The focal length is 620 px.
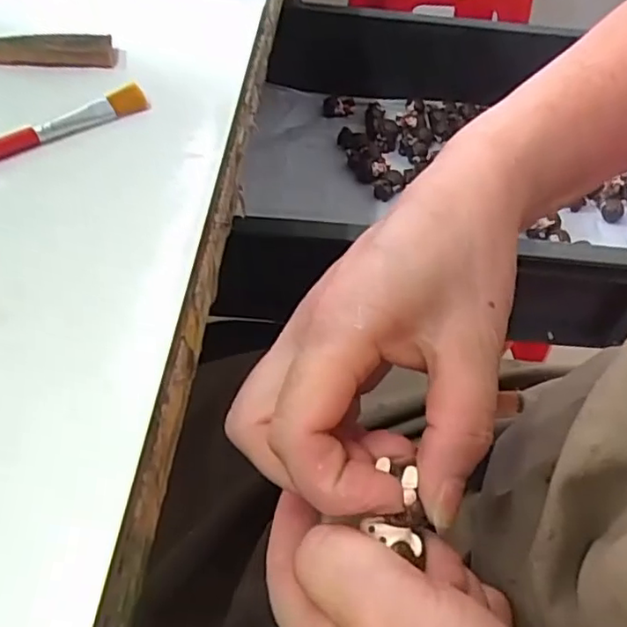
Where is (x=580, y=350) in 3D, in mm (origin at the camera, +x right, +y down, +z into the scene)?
(250, 35, 566)

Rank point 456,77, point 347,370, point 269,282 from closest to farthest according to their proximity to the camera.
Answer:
point 347,370, point 269,282, point 456,77

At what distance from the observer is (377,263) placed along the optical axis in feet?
0.63

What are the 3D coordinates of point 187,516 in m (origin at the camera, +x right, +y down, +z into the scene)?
(-0.078, 0.127, 0.390)

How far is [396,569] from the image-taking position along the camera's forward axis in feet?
0.55

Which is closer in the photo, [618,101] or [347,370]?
[347,370]

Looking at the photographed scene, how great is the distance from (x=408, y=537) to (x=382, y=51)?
0.73 metres

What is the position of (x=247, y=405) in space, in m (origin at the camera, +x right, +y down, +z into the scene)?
(-0.021, 0.030, 0.201)

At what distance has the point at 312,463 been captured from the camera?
0.18m

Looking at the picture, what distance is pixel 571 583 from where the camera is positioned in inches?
6.80

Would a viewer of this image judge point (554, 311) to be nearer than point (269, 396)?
No

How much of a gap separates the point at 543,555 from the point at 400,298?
0.09 m

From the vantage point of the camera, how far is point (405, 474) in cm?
19.2

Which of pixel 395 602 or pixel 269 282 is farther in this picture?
pixel 269 282

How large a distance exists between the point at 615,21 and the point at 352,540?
237 mm

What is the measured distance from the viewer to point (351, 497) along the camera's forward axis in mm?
181

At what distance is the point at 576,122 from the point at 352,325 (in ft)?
0.40

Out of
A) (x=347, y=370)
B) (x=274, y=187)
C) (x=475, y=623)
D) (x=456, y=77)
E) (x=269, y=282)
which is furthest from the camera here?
(x=456, y=77)

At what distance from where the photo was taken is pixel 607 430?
0.546 ft

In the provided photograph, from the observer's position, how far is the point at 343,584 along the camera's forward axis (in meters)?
0.17

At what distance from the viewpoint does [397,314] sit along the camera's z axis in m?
0.19

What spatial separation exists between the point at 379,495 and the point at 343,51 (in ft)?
2.38

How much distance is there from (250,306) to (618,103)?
1.202 ft
